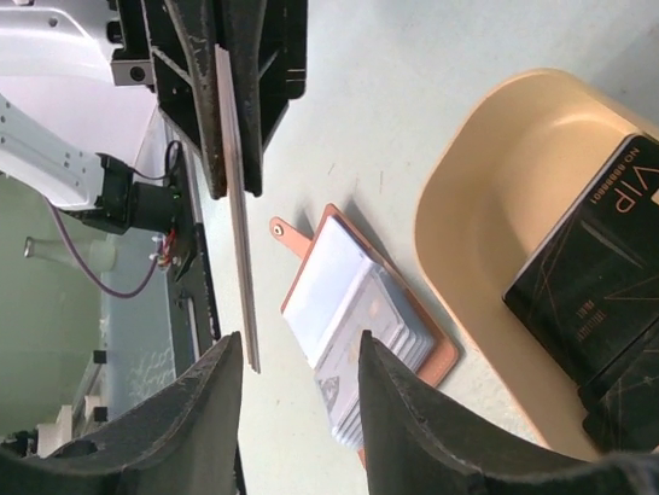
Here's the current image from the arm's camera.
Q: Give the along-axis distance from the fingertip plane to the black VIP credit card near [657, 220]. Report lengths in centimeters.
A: Approximately 5.6 cm
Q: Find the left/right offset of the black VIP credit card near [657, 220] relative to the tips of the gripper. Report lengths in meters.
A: Right 0.129 m
